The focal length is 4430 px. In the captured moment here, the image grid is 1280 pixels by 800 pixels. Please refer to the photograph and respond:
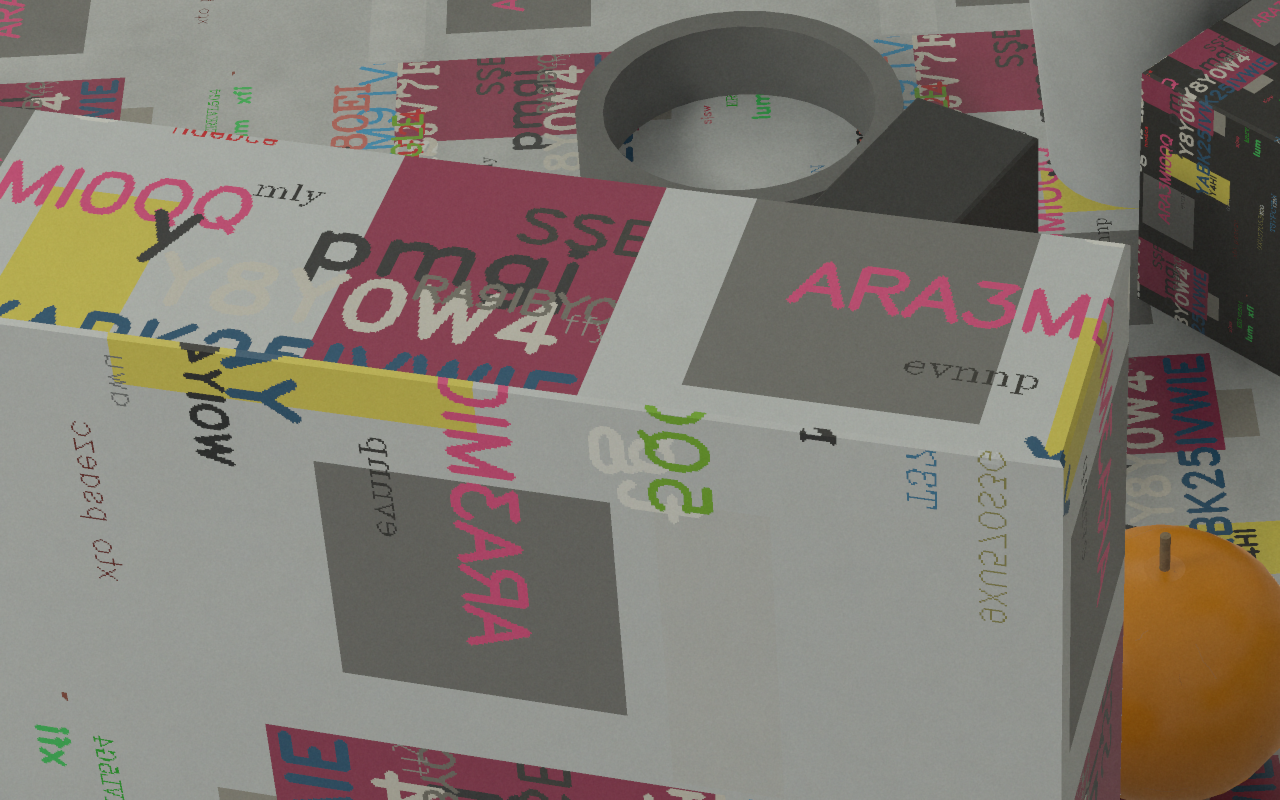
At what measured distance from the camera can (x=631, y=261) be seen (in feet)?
2.45

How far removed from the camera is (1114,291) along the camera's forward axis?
0.73 m

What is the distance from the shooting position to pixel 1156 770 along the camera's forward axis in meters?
1.02

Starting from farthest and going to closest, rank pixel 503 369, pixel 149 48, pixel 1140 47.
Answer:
pixel 149 48 > pixel 1140 47 > pixel 503 369

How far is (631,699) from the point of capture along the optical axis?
762mm

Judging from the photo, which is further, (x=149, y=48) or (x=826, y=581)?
(x=149, y=48)

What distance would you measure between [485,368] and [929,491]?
7.6 cm

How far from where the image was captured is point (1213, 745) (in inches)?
40.00

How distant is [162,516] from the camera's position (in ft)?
2.51

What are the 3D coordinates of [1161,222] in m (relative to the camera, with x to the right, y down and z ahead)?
(0.138, -0.047, 1.170)

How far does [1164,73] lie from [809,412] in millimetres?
451

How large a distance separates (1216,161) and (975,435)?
449 millimetres

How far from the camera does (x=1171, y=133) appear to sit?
3.770 ft

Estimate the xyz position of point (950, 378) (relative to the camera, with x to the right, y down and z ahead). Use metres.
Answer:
(0.050, -0.003, 0.719)

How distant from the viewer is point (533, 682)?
0.77 m

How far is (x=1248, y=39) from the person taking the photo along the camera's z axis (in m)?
1.15

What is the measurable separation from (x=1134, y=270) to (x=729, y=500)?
1.629 ft

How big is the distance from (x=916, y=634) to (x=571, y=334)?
0.08 m

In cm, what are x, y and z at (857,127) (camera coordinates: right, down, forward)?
(6.2, -7.8, 125.9)

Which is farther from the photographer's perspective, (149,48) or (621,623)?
(149,48)

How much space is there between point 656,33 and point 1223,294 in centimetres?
19.2

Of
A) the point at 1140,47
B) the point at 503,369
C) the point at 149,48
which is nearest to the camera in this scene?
the point at 503,369
